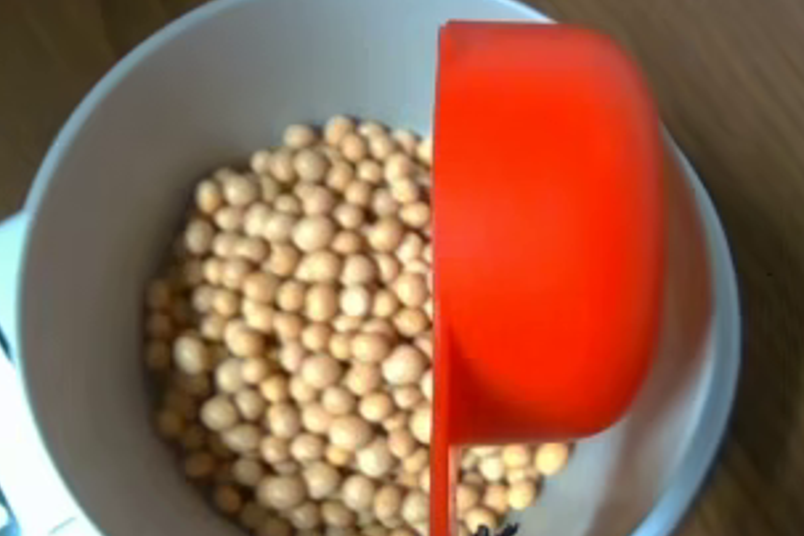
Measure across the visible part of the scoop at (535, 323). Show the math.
Real span ~ 2.8 cm
Endpoints: (436, 323), (656, 323)
Apparent span = 656 - 436 = 220 px
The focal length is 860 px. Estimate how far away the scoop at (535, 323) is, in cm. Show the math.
Depth = focal length * real span / apparent span = 860 * 2.8 / 220 = 10.9 cm
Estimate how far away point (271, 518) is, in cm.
17.1
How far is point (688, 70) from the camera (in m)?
0.251
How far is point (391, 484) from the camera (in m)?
0.175
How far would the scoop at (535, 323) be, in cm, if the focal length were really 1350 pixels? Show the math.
Depth = focal length * real span / apparent span = 1350 * 2.8 / 220 = 17.2 cm
